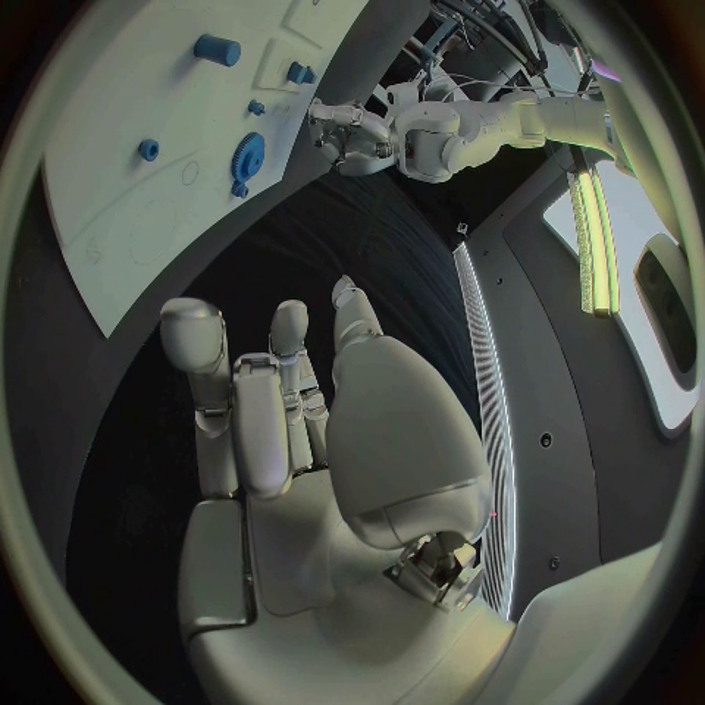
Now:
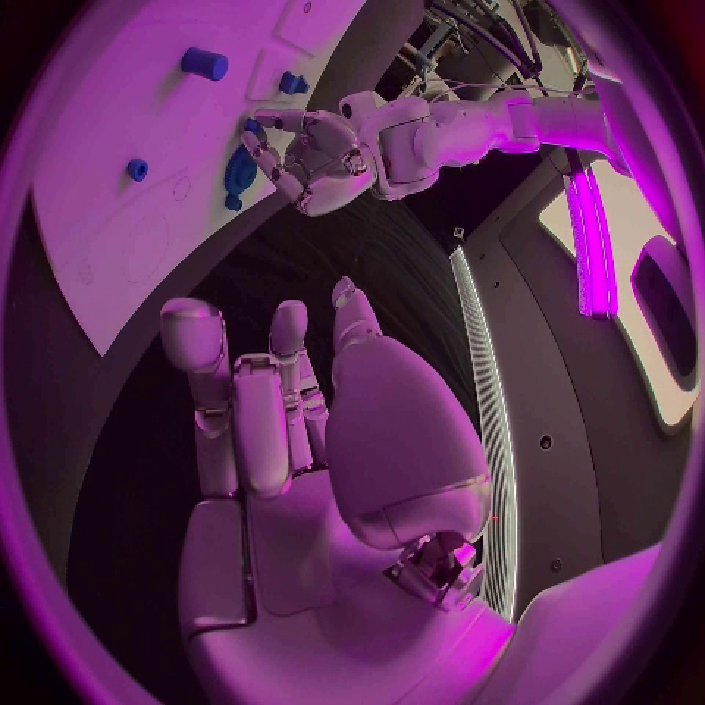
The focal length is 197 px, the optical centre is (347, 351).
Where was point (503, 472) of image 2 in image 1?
[503, 469]
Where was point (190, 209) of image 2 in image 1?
[198, 193]
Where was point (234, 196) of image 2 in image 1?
[240, 182]
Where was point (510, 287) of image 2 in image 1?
[513, 284]
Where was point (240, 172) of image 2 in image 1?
[247, 159]
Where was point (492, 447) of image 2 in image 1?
[492, 442]
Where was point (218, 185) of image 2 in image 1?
[225, 171]
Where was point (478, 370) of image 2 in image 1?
[479, 367]
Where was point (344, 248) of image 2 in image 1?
[347, 241]
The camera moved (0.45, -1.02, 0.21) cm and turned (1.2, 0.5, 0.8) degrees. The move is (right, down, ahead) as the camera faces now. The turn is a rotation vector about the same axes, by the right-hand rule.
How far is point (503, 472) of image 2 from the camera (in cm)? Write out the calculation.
In image 1: (503, 469)
Lens distortion: too large to triangulate
Depth by eye ≈ 115.4 cm
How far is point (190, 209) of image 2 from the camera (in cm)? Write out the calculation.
In image 1: (198, 193)
Lens distortion: too large to triangulate
Depth by eye ≈ 16.5 cm
